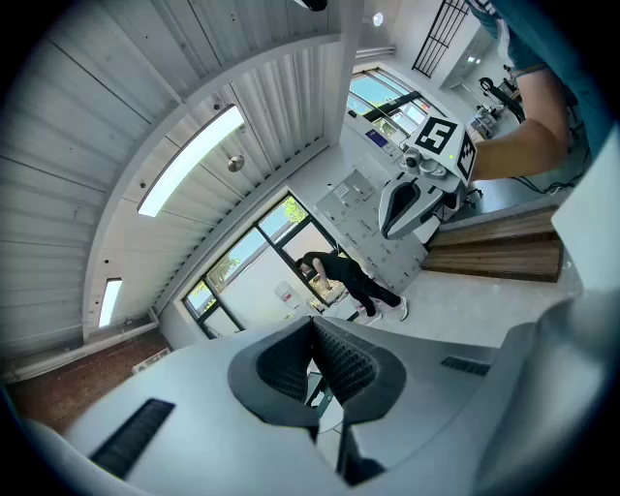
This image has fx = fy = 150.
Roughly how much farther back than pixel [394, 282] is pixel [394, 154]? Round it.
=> Approx. 0.7 m.
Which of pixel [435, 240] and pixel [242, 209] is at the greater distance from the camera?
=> Pixel [242, 209].
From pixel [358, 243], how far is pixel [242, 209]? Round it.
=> Approx. 2.3 m.
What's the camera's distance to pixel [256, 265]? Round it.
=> Approx. 3.1 m.
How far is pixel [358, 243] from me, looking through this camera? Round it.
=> Approx. 2.3 m.
